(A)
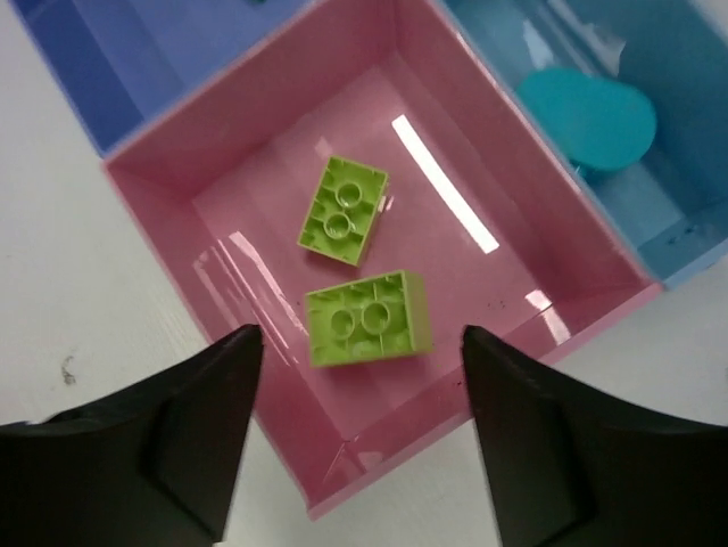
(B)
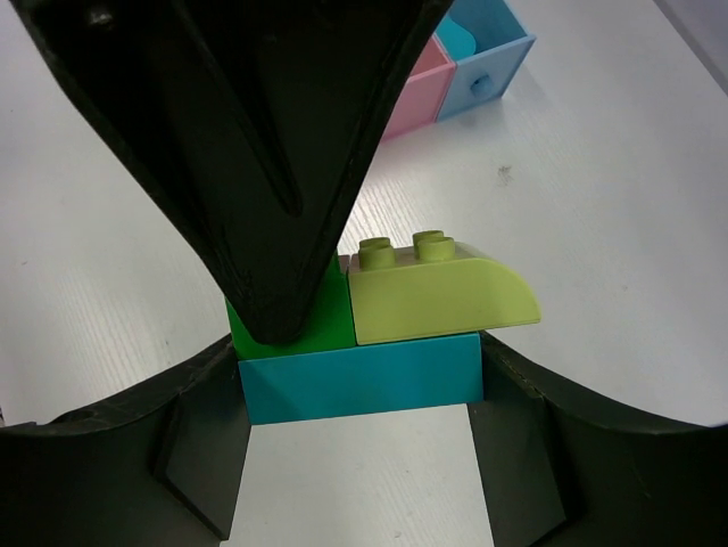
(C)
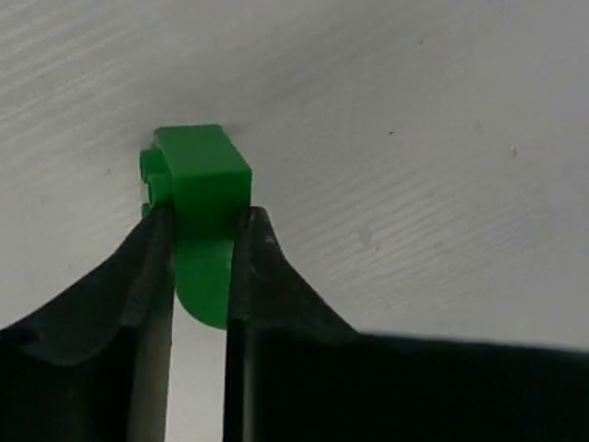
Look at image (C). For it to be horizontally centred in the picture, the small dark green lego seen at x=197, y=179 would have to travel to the right.
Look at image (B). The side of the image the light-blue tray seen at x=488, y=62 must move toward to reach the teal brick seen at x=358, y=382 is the left.
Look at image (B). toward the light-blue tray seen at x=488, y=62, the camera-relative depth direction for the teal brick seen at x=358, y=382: farther
